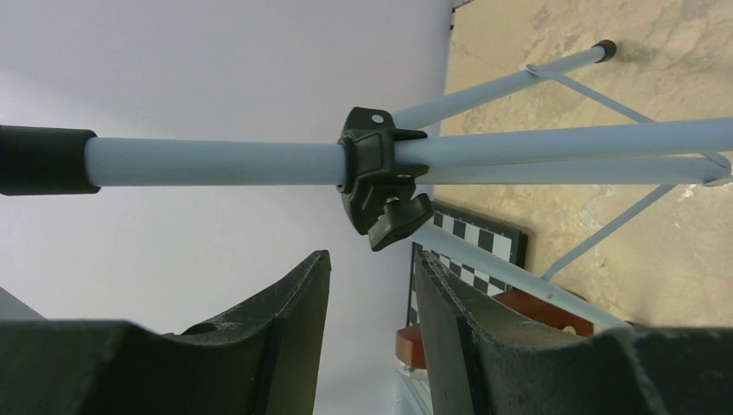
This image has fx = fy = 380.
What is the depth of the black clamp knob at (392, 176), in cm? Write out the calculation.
Physical size ≈ 3.3 cm
Opposite edges: (345, 181), (422, 174)
Apparent size = sqrt((422 - 345)^2 + (181 - 174)^2) = 77 px
Depth = focal length * physical size / apparent size = 380 * 3.3 / 77 = 16.3 cm
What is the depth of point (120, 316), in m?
0.656
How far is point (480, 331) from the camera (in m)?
0.070
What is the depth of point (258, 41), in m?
0.614
